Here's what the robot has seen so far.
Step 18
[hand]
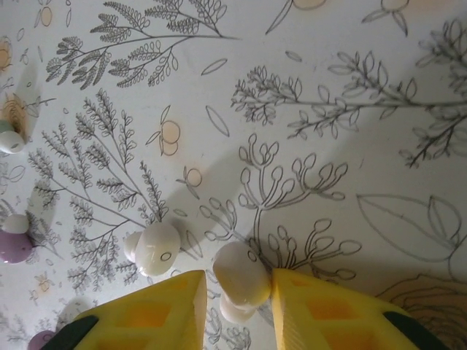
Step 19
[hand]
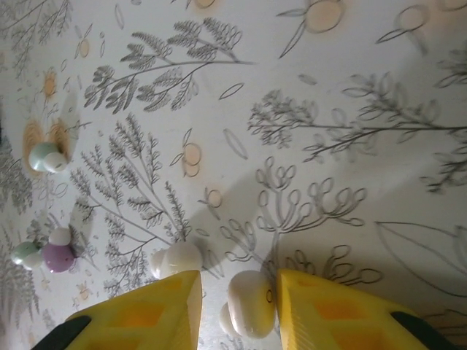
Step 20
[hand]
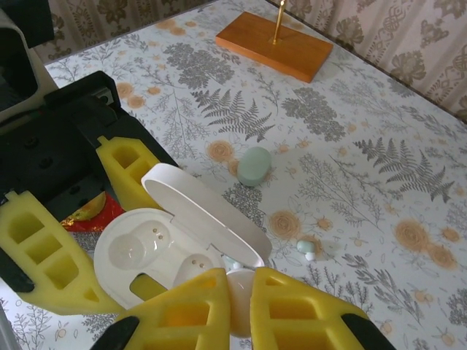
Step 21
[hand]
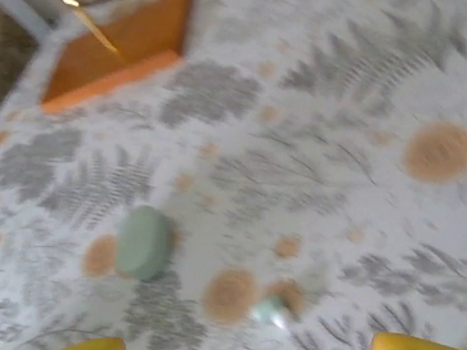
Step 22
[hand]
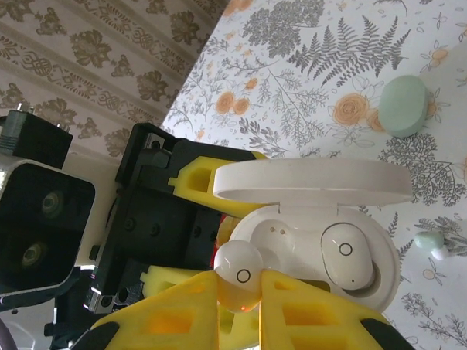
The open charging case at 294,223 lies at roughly eleven centimetres from the camera.
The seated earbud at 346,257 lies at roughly ten centimetres from the camera.
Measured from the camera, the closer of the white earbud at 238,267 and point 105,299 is the white earbud at 238,267.
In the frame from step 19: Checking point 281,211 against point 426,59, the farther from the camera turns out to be point 281,211.
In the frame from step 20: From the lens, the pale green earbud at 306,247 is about thirty-five centimetres away.
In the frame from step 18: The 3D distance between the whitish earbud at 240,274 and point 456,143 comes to seven centimetres.
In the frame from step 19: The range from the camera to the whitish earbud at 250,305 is nine centimetres.
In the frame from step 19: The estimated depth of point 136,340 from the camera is six centimetres.
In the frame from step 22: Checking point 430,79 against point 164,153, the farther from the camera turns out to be point 430,79.
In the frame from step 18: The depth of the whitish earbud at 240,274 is nine centimetres.
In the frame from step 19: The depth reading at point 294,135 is nine centimetres.
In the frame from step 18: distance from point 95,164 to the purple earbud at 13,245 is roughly eight centimetres
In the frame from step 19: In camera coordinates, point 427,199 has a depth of seven centimetres.
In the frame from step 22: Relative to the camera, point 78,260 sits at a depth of fourteen centimetres.
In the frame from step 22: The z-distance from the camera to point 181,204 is seventeen centimetres.
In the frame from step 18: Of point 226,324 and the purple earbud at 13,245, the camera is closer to point 226,324.
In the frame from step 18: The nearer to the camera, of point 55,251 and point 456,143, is point 456,143.
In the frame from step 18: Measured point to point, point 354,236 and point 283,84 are five centimetres apart.
